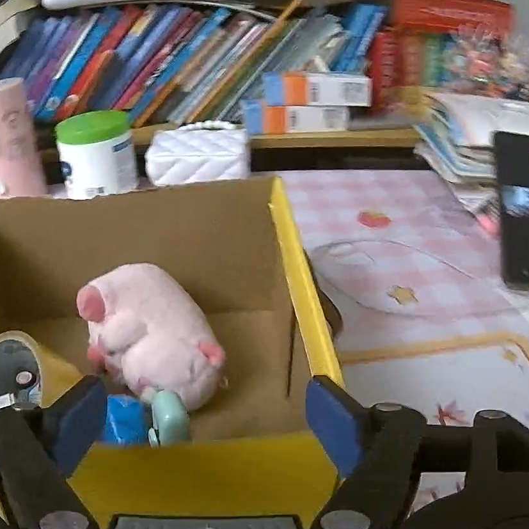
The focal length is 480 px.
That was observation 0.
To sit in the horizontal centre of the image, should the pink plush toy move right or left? right
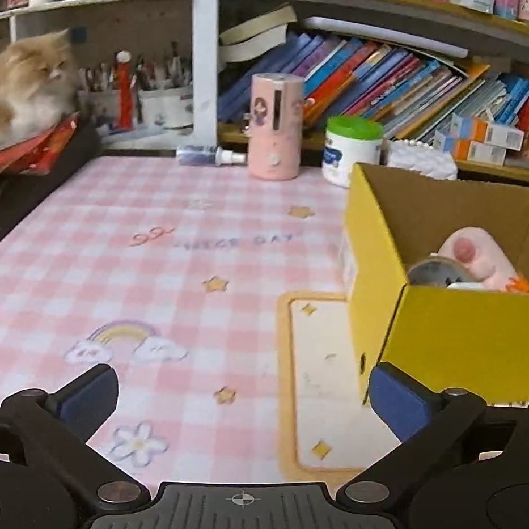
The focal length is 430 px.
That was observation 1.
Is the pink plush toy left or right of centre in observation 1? right
